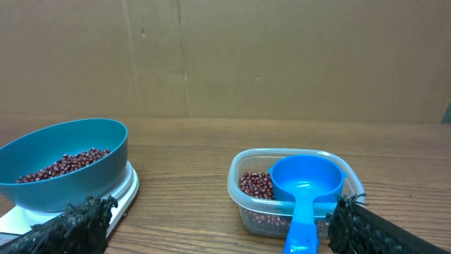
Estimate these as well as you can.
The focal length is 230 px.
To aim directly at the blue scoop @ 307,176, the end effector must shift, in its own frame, down.
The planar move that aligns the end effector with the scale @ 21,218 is 26.8 cm left and 16.5 cm down.
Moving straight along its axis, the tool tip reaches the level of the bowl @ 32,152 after 22.2 cm.
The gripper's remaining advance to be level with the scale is 14.8 cm.
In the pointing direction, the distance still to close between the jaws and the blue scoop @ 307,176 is 19.5 cm.
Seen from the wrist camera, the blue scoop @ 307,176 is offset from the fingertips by 11.9 cm right.
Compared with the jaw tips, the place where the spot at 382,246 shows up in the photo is lower.
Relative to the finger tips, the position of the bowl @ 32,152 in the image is higher.
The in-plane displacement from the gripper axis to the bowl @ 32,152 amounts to 29.3 cm left and 10.9 cm down.
